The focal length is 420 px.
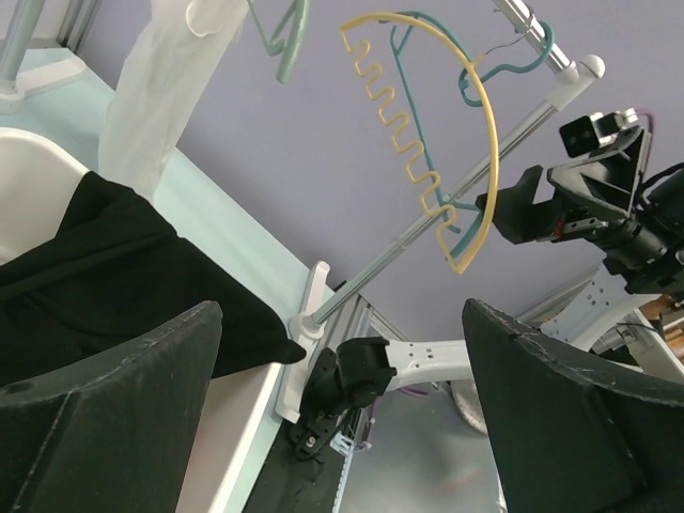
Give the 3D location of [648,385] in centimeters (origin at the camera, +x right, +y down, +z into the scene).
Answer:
(5.3, 2.2, 7.3)

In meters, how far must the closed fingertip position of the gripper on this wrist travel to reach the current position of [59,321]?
0.322

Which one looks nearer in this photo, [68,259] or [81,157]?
[68,259]

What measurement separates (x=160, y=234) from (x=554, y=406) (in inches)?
16.44

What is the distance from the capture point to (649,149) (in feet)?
1.335

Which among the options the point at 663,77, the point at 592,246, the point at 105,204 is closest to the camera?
the point at 105,204

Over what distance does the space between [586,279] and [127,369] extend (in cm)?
87.5

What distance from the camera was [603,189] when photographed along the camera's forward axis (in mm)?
388

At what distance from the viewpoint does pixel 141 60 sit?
50.3 cm

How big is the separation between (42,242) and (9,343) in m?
0.183

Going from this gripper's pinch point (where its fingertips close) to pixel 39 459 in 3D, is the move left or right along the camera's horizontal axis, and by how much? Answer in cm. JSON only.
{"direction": "left", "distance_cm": 4.4}

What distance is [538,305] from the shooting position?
33.26 inches

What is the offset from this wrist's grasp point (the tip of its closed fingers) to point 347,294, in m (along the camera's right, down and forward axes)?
(0.005, 0.037, 0.509)

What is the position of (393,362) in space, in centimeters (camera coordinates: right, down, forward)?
(6.8, 14.6, 59.1)

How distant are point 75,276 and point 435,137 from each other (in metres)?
0.593

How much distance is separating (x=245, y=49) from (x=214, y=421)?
630 mm

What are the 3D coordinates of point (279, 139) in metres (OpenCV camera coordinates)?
(-0.128, -0.232, 0.805)

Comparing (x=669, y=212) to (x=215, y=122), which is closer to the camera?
(x=669, y=212)

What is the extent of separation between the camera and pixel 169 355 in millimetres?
106

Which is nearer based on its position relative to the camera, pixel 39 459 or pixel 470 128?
pixel 39 459

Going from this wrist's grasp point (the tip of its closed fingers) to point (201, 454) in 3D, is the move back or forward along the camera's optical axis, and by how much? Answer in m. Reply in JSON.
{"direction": "forward", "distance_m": 0.240}

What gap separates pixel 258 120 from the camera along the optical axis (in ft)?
2.613

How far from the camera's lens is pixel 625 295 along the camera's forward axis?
532 millimetres

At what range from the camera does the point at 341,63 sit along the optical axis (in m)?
0.718

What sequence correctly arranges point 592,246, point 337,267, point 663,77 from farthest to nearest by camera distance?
point 337,267
point 592,246
point 663,77

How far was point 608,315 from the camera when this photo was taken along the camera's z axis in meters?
0.555

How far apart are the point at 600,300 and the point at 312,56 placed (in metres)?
0.597
